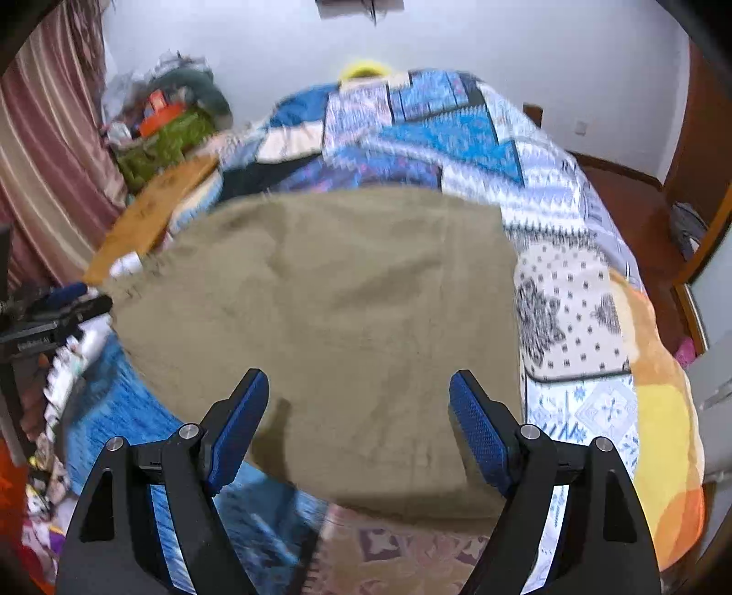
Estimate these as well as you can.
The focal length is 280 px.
The z-distance from the camera to point x=530, y=359 is 22.3 cm.
In the real scene, point x=479, y=251 and point x=551, y=113 are separated by 168.9 cm, point to point.
Going straight from point x=369, y=170 to point x=384, y=100 covers 44.1 cm.
Of point x=551, y=113 and point x=369, y=170, the one with the larger depth is point x=551, y=113.
Ranking point x=266, y=316 and point x=384, y=100 by depth, the farther comes out as point x=384, y=100.
Along the camera's viewing axis, point x=589, y=288 is 23.0 cm out.
The picture puts point x=479, y=251 at a depth of 22.8 cm.
